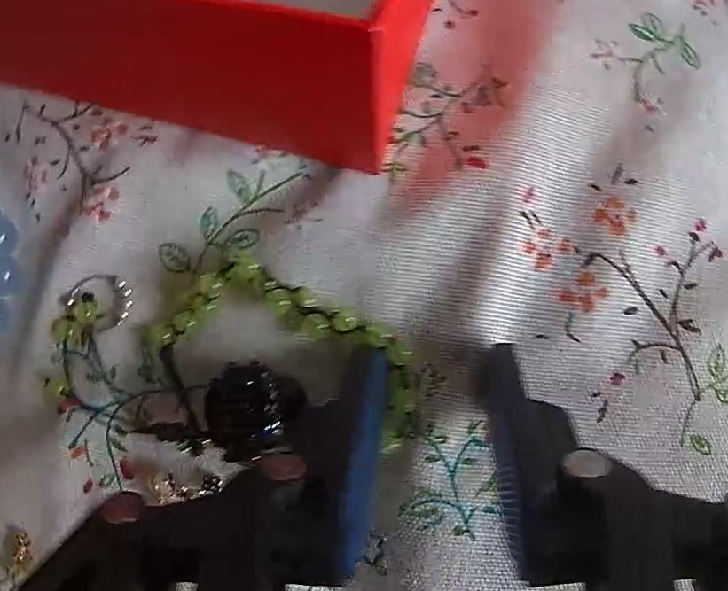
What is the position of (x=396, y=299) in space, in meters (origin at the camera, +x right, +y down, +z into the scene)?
(0.007, 0.001, 0.125)

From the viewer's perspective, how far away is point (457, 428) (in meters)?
0.120

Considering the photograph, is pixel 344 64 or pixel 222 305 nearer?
pixel 344 64

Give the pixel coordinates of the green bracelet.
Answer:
(277, 299)

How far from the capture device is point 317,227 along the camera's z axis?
0.426 feet

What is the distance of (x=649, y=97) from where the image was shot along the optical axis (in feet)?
0.407

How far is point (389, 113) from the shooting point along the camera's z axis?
0.383 feet

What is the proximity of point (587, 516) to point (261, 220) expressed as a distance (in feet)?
0.321

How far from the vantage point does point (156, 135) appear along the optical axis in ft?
0.442

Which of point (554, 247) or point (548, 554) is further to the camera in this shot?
point (554, 247)

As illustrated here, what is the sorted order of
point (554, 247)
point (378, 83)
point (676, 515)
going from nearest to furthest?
point (676, 515), point (378, 83), point (554, 247)

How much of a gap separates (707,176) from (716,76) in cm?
3.4

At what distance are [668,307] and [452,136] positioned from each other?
69mm

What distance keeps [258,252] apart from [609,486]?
93mm

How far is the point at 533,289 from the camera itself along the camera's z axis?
0.121 meters

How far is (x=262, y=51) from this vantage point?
3.48 inches

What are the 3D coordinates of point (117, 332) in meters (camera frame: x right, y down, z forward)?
(-0.064, 0.011, 0.131)

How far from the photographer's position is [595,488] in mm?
72
